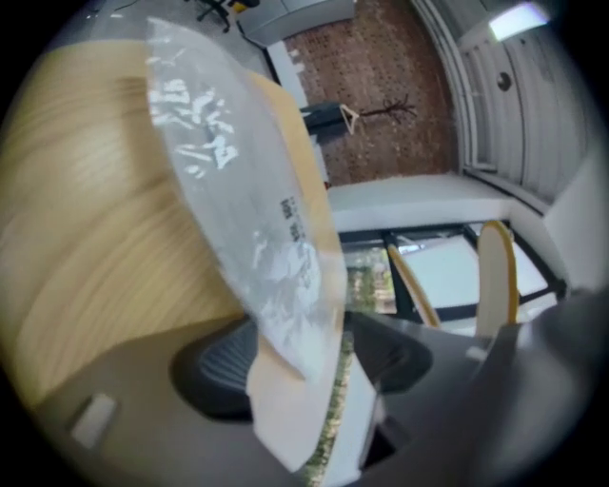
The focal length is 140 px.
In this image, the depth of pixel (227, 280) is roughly 9 cm.
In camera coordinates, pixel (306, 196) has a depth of 25 cm.
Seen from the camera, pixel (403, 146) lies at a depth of 163 cm.
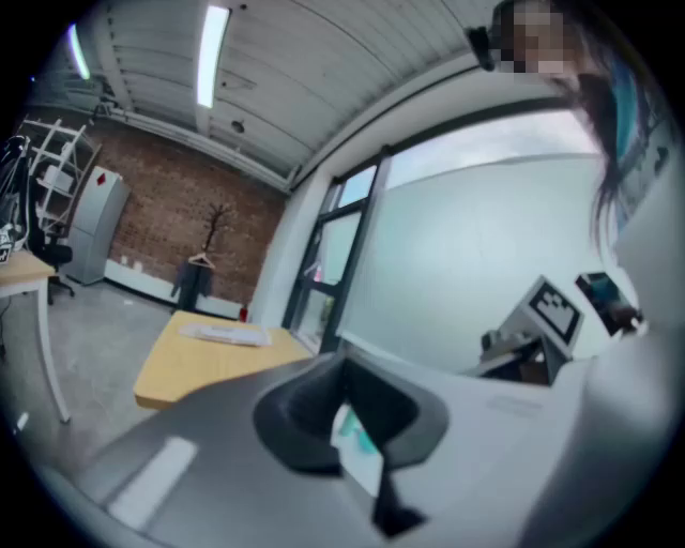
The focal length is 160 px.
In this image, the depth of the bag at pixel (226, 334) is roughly 54 cm.
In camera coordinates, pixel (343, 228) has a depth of 178 cm.
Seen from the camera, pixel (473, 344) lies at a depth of 60 cm.
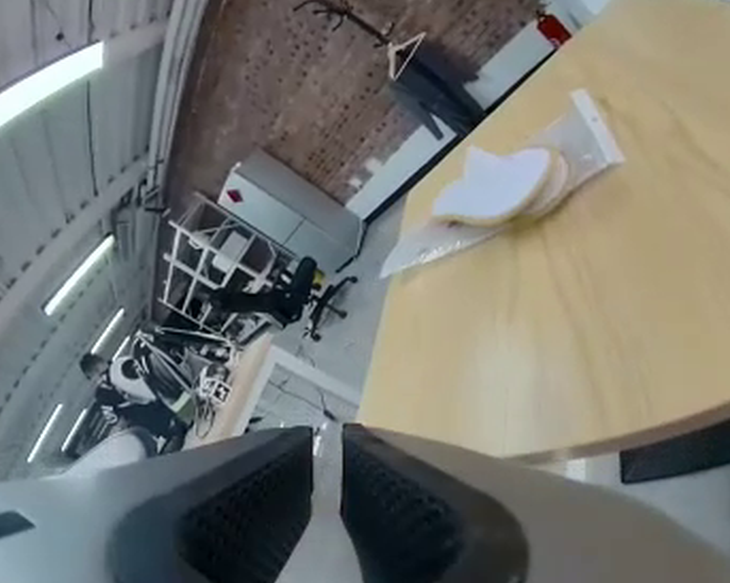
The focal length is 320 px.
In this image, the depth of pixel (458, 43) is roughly 199 cm.
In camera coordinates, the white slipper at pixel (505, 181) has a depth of 31 cm.
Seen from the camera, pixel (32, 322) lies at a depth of 284 cm.
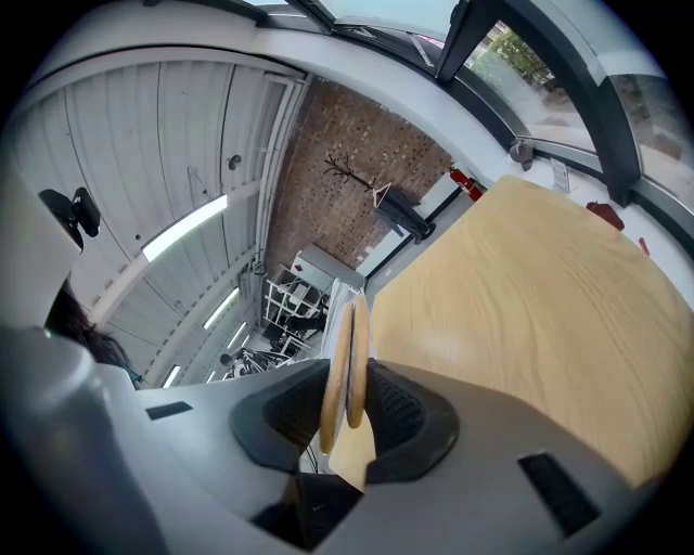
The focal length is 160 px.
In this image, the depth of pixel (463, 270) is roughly 30 cm.
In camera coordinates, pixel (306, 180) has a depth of 248 cm.
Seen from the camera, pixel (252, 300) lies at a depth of 498 cm.
